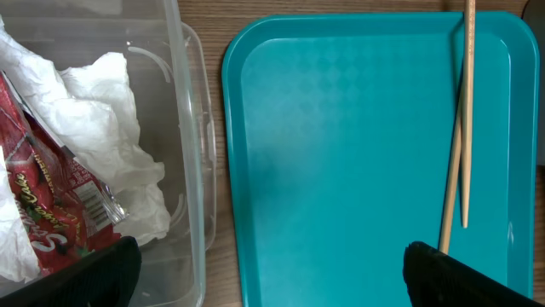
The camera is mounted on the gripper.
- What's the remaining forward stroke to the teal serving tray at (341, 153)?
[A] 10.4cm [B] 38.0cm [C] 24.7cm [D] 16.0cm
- D
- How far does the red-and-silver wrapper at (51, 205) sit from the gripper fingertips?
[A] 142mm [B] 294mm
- A
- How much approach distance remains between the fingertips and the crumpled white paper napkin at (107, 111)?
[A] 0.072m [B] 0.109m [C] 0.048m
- B
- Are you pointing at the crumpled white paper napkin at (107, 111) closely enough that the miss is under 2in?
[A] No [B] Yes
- A
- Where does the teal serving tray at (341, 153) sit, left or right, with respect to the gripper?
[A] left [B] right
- B
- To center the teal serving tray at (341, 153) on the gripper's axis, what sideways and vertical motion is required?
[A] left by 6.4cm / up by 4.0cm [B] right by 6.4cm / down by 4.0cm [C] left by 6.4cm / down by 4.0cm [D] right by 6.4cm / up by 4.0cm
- B
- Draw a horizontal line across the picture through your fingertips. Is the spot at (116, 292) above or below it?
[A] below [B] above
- A
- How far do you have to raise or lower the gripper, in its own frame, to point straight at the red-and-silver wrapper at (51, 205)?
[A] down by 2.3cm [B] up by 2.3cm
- A
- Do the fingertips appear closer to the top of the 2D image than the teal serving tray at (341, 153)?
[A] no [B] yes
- A
